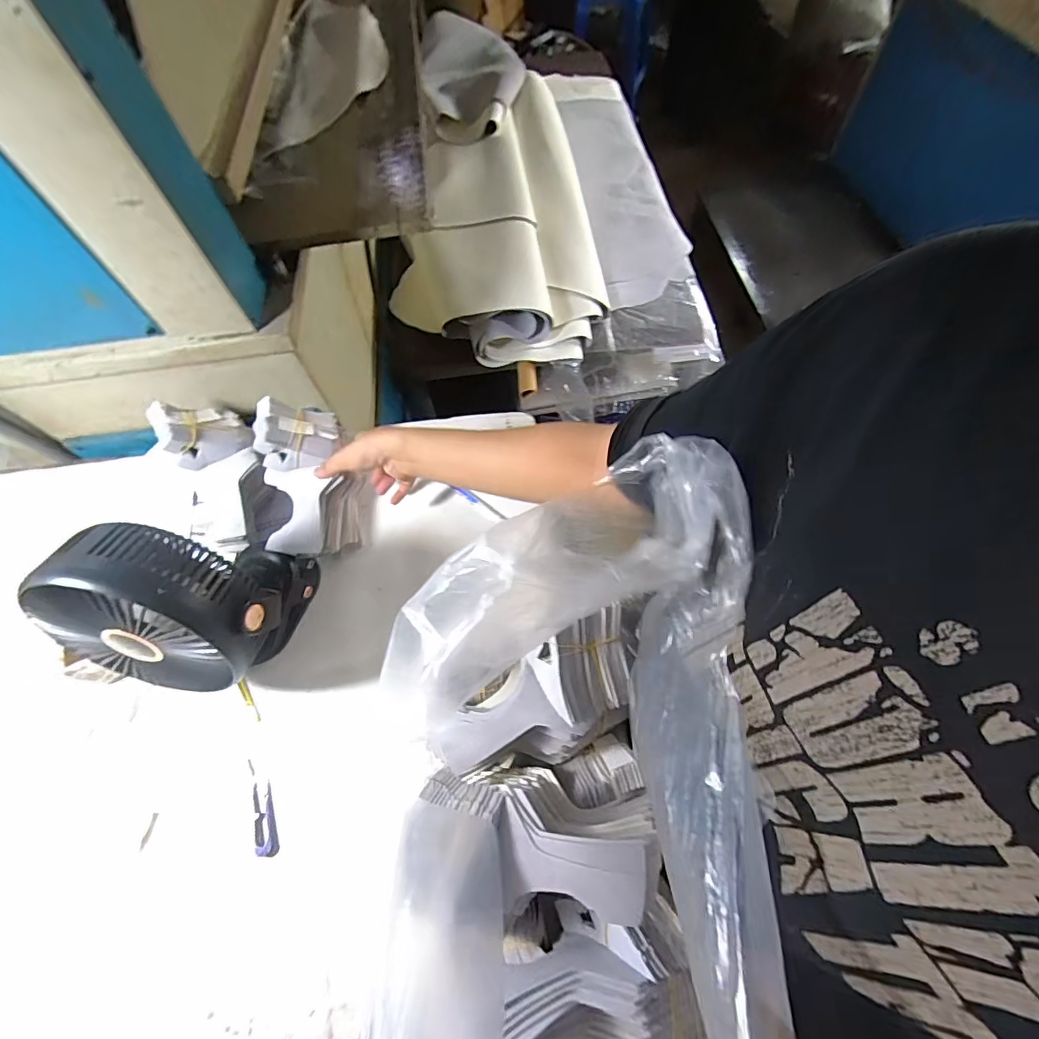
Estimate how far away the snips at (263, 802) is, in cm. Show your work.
Edge pixels: (255, 762), (268, 858)
Real size: about 11.2 cm
Size in the image = sqrt((268 - 255)^2 + (858 - 762)^2) = 97 px
Focal length: about 480 px
Distance from the camera = focal length * real size / size in the image = 480 * 11.2 / 97 = 55.4 cm
